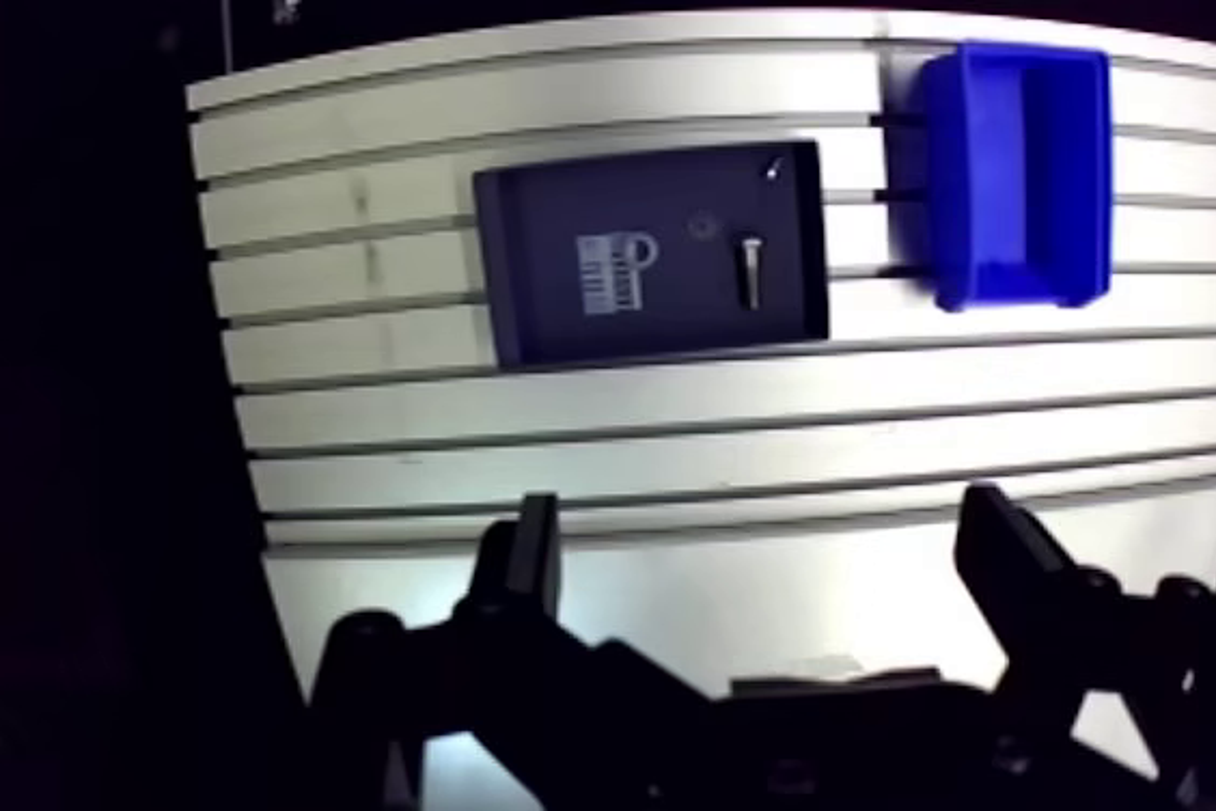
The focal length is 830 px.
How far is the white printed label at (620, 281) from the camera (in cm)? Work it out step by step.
Physical span ≈ 4.9 cm
Endpoints: (616, 234), (624, 311)
Apparent span = √((624 − 616)² + (311 − 234)²) = 77 px
Depth = focal length × physical span / apparent span = 830 × 4.9 / 77 = 52.8 cm
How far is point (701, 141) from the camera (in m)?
0.498
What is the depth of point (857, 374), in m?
0.542
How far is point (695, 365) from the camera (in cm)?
54.4
